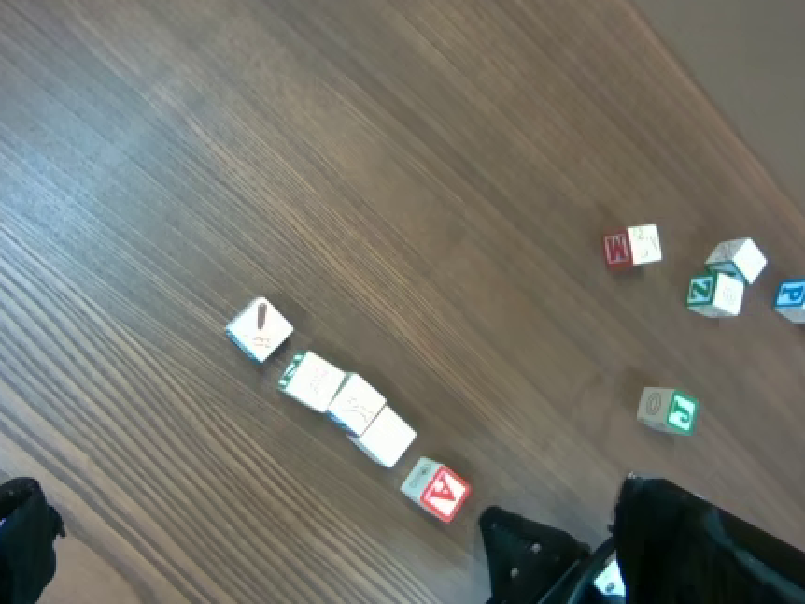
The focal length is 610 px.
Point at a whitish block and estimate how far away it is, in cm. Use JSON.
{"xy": [389, 434], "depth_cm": 40.3}
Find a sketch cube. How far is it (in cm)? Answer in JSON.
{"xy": [667, 412], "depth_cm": 48.2}
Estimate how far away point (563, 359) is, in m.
0.49
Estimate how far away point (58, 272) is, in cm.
37.5
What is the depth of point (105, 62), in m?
0.39
